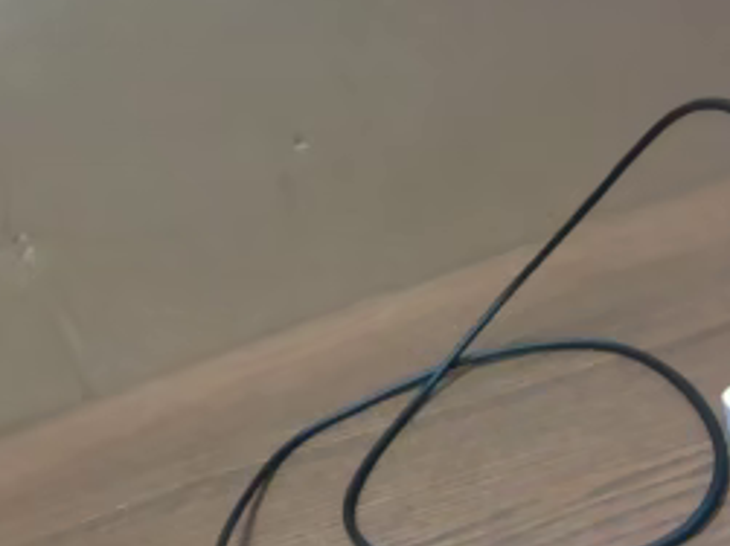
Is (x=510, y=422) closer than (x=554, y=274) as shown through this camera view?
Yes

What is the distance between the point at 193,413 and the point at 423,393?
0.154 meters

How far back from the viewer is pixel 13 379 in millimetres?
630

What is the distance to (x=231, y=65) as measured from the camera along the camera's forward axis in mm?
578

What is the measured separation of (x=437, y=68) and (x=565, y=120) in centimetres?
8.6

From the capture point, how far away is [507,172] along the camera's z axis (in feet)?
2.029

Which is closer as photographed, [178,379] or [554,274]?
[554,274]

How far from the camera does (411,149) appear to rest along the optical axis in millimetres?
607

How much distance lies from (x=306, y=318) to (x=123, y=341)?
0.126 m

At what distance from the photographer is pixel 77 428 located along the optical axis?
603 mm

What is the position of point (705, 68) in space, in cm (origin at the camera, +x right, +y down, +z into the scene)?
(19.8, -12.0, 61.2)

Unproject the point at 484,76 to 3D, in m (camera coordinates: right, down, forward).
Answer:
(0.068, -0.117, 0.598)

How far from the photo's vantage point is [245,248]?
61.7cm

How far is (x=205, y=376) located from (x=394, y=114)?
204 millimetres

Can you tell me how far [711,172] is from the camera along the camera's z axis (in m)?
0.631

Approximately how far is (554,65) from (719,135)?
112 mm

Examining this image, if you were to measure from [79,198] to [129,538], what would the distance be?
23.6 cm

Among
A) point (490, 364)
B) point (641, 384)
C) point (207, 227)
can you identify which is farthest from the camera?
point (207, 227)

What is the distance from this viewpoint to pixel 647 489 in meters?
0.382

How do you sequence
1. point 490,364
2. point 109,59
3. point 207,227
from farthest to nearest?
1. point 207,227
2. point 109,59
3. point 490,364

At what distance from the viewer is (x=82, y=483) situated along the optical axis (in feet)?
1.750

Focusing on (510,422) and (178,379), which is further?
(178,379)

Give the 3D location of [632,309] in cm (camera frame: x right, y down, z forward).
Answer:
(13.4, 2.0, 51.2)
